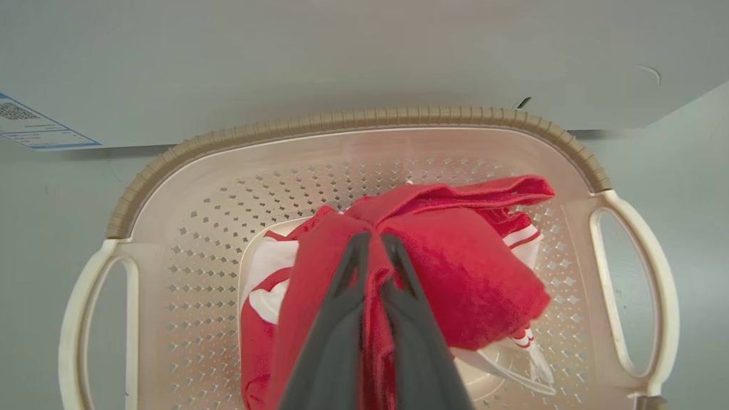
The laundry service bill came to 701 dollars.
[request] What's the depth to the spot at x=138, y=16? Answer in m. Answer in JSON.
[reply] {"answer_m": 0.160}
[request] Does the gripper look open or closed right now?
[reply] It looks closed, with its dark fingers pinched together on the red fabric.
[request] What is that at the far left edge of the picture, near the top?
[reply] It's a white label with a blue border and a QR code, stuck on a pale surface.
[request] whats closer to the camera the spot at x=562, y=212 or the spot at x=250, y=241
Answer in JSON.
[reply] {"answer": "spot at x=562, y=212"}
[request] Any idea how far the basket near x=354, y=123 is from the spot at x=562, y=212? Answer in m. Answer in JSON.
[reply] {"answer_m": 0.137}
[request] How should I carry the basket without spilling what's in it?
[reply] Hold it by the handles on both sides and keep it level.
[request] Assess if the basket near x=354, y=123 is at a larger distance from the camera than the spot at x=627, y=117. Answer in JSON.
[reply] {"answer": false}
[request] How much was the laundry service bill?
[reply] The bill was 701 dollars.
